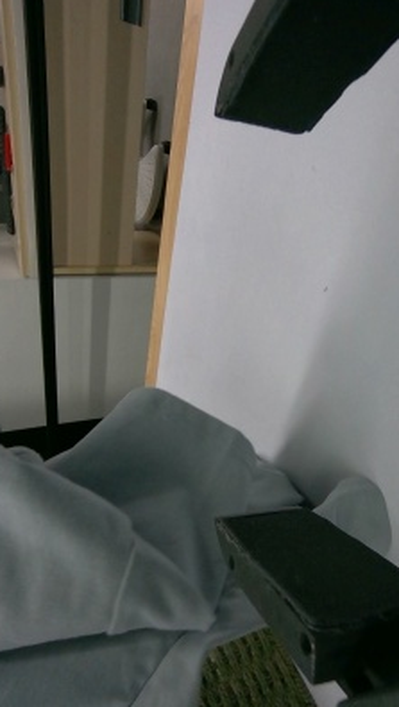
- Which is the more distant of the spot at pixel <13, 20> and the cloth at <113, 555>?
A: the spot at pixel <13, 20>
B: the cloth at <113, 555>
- A
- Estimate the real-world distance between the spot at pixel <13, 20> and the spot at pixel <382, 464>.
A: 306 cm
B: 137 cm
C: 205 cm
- B
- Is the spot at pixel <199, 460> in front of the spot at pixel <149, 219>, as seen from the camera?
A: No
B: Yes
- B
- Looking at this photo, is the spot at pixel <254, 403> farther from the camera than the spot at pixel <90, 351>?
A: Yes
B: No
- B
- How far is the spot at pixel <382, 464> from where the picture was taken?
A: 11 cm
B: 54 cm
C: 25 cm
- C
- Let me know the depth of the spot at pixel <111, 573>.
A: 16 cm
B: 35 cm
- A
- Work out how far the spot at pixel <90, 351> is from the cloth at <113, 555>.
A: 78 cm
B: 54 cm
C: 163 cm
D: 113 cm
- C
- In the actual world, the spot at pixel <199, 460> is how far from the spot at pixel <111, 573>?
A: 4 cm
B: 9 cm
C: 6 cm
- B
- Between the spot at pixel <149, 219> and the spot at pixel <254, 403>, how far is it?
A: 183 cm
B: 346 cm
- A
